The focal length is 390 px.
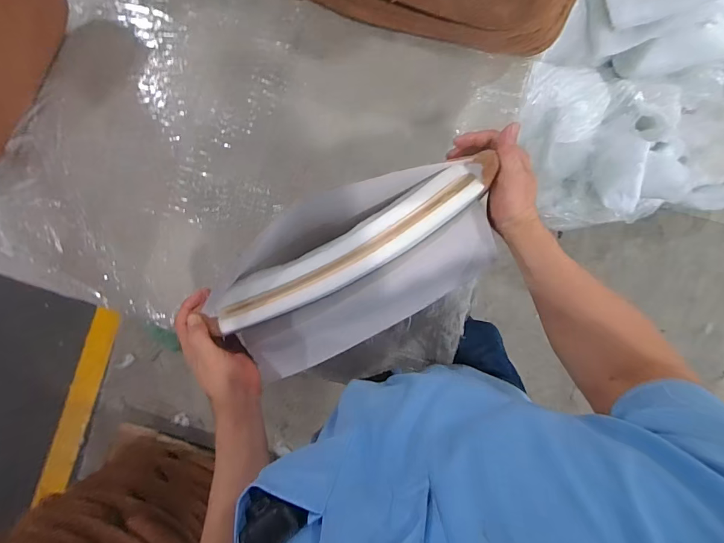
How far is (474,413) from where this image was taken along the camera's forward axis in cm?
33.1

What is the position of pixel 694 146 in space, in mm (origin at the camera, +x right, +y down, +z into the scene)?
(977, -368, 1144)

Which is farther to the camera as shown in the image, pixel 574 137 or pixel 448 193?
pixel 574 137

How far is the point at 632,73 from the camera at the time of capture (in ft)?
3.46

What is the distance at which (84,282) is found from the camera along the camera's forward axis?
69.8cm

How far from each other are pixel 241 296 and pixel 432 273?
250 millimetres

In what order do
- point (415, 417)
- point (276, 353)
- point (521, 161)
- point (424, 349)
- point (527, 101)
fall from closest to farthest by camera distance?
point (415, 417) → point (521, 161) → point (276, 353) → point (424, 349) → point (527, 101)

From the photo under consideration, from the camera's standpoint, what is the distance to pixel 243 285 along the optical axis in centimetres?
47.8

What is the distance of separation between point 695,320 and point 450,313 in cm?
118.4

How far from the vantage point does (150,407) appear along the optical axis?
1.44 metres

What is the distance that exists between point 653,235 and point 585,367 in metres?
1.19

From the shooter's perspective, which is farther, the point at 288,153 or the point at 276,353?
the point at 288,153

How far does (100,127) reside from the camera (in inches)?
28.42

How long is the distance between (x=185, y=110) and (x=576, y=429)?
767 millimetres

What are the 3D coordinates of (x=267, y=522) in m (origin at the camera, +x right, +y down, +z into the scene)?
(-0.069, 0.182, 0.280)

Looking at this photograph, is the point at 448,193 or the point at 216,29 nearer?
the point at 448,193

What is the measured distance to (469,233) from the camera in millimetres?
508

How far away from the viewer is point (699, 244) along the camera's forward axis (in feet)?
4.36

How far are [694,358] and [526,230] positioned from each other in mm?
1323

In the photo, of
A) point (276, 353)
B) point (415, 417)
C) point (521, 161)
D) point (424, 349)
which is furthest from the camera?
point (424, 349)

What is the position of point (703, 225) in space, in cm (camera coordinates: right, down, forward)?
(114.4, -15.3, 130.7)

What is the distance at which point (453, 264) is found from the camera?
517mm

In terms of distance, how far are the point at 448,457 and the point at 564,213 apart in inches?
40.77
